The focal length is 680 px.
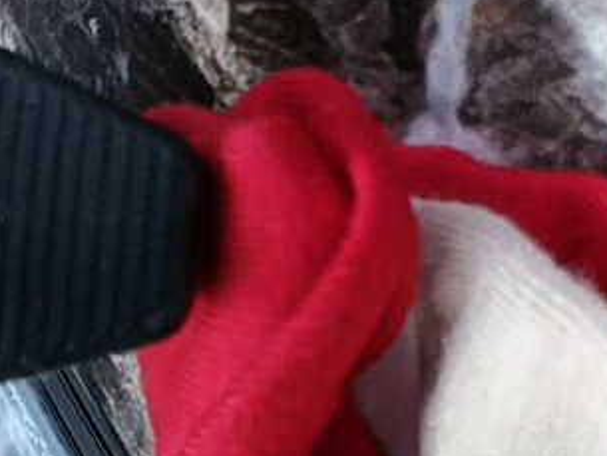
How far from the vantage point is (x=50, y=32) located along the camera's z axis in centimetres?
12.9

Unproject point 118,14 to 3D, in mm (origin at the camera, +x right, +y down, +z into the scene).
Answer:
(-30, -36, 107)

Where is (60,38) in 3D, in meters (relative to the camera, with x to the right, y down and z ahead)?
(-0.048, -0.038, 0.126)

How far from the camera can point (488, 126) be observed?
63mm

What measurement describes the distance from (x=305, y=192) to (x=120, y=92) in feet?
0.236

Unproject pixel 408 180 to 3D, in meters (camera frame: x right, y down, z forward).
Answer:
(0.010, -0.005, 0.065)

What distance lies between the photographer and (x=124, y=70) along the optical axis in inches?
4.36

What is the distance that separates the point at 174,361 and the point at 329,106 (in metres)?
0.026

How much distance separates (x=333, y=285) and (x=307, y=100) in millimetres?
17

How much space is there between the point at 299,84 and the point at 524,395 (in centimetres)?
3.4

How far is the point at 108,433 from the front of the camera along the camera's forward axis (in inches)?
6.91

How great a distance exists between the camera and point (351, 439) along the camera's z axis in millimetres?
64

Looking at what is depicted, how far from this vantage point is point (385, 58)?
70mm

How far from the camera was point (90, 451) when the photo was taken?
0.636 ft

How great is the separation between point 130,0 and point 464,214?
0.071 meters

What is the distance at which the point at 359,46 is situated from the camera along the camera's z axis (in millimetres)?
72

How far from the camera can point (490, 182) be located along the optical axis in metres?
0.060
